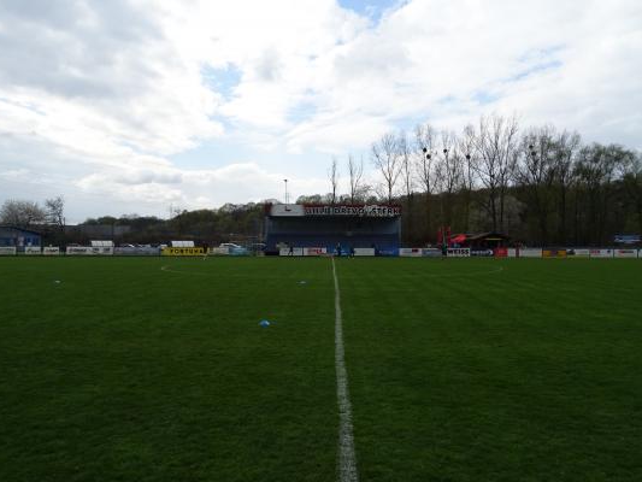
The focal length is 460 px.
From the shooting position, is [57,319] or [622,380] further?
[57,319]

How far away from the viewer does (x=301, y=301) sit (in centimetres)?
1425

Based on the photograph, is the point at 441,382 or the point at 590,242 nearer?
the point at 441,382

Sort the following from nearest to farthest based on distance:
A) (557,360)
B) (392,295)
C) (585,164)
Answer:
(557,360)
(392,295)
(585,164)

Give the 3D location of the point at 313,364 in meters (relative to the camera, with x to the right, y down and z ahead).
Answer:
(-0.11, 1.92, 7.11)

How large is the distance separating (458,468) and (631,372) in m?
4.43

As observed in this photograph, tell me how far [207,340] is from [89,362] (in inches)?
84.3

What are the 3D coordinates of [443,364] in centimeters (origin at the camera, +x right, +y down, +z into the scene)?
(191, 192, 707)

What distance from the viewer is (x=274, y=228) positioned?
59165 mm

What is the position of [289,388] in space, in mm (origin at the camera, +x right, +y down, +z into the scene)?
(-407, 1929, 5978)

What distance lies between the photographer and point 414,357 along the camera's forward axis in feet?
24.6

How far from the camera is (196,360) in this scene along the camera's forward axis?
7377mm

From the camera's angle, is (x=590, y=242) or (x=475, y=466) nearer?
(x=475, y=466)

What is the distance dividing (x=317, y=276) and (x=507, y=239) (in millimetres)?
47321

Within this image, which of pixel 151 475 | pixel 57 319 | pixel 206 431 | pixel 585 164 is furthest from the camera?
pixel 585 164

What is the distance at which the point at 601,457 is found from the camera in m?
4.03

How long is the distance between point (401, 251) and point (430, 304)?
38308mm

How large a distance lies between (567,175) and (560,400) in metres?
70.9

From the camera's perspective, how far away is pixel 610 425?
15.5 feet

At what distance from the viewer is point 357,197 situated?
246 ft

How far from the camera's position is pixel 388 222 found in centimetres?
5977

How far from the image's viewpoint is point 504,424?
4.74 meters

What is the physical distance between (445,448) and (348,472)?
1.00 m
